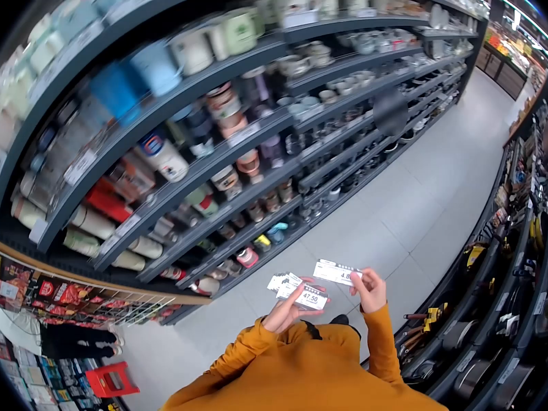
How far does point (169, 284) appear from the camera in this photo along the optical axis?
103.9 cm

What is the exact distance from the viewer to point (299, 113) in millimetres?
667

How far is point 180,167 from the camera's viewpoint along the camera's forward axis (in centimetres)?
55.9

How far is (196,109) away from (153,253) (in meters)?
0.60

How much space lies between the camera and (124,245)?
0.57 metres

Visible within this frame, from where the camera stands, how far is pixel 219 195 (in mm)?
818

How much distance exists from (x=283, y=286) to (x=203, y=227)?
20.96 inches

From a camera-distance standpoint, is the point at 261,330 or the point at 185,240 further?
the point at 185,240

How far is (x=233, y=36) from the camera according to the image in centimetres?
34.7

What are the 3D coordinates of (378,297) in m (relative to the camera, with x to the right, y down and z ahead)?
(0.207, 0.184, 0.352)

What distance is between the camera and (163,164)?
20.10 inches

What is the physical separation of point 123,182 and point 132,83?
0.993 feet

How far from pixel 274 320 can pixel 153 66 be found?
0.58 m

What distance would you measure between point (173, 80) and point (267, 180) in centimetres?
55.8

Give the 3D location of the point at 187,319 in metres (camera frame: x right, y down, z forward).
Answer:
(-0.743, 0.960, 1.486)

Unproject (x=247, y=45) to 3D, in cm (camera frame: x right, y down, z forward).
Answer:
(-6.6, -36.9, 37.8)

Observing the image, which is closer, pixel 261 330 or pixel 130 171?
pixel 261 330

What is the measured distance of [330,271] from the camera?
0.41 metres

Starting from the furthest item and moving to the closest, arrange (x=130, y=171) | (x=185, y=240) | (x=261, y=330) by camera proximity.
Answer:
(x=185, y=240)
(x=130, y=171)
(x=261, y=330)

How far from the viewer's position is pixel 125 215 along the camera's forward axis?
52.1 cm

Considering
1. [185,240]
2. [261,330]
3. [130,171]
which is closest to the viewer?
[261,330]

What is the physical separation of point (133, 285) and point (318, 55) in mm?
1371
